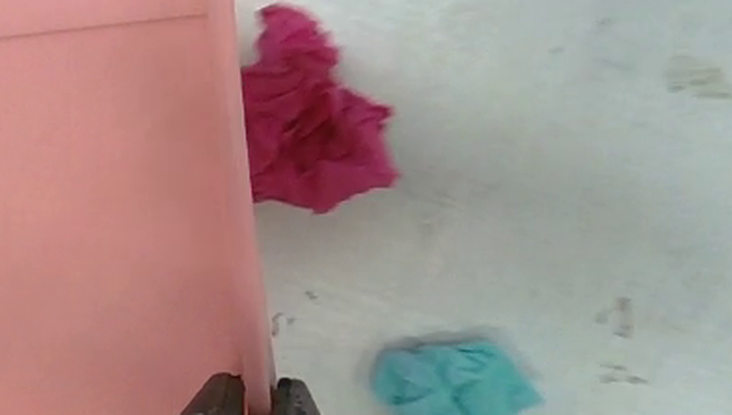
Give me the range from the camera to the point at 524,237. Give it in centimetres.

Approximately 27.0 cm.

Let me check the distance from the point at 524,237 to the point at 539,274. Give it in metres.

It comes to 0.014 m.

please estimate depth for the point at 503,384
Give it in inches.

Somewhere near 10.7 in.

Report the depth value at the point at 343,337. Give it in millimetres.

I'd say 274 mm.

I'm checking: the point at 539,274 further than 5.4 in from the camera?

yes

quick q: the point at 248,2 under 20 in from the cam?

yes

